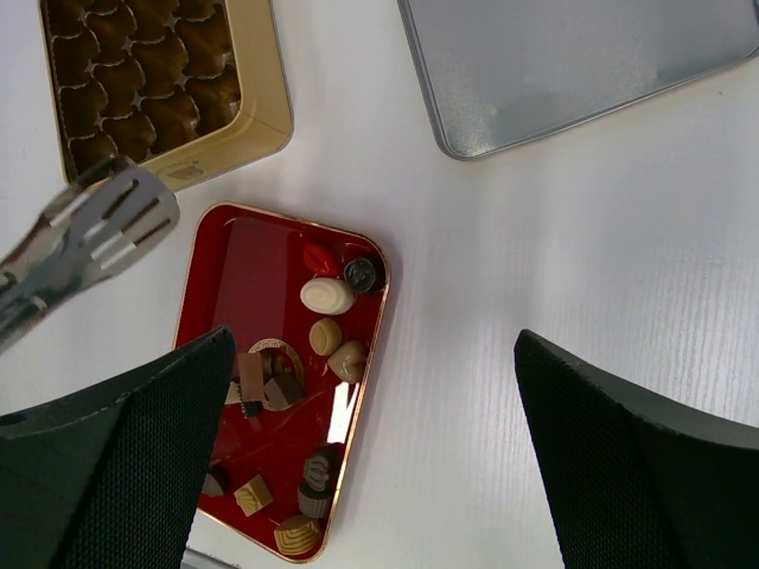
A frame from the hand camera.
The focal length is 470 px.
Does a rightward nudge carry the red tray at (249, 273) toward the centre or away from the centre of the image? toward the centre
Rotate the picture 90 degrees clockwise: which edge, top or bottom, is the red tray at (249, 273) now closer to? top
